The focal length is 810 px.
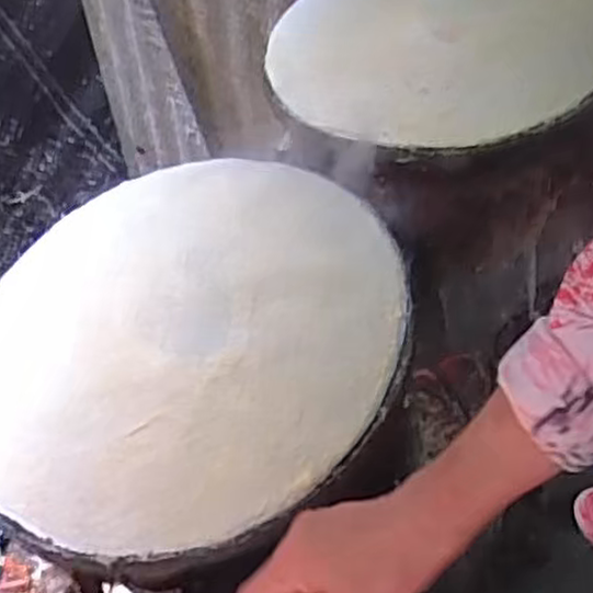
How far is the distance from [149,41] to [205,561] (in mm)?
980

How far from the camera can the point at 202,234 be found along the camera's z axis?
0.711 meters

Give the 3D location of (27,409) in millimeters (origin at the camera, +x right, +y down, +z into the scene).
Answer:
(-213, 90, 654)

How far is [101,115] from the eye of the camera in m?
1.665

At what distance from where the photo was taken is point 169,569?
0.568m

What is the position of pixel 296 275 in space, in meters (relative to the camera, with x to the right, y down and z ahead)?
(0.000, -0.018, 0.679)

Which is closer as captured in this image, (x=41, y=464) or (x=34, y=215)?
(x=41, y=464)

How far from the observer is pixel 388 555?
43.0 centimetres

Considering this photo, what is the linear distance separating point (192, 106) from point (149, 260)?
0.785 m

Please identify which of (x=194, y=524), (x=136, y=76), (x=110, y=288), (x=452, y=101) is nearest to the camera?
(x=194, y=524)

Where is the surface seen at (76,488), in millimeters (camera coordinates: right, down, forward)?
(-162, 141, 607)

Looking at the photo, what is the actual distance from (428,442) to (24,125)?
983 mm

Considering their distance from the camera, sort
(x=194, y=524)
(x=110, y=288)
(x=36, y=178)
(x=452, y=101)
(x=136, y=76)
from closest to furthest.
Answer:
1. (x=194, y=524)
2. (x=110, y=288)
3. (x=452, y=101)
4. (x=136, y=76)
5. (x=36, y=178)

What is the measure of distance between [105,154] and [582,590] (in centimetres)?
124.2

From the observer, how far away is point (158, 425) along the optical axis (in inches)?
24.19

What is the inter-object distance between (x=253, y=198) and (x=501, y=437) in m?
0.372

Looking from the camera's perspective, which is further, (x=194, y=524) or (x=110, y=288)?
(x=110, y=288)

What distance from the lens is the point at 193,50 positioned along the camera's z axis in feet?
4.386

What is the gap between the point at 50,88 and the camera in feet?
5.173

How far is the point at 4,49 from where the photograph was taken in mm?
1458

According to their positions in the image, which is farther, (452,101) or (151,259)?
(452,101)

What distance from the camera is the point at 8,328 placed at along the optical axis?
72.7 centimetres

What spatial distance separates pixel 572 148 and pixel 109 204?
1.505 feet
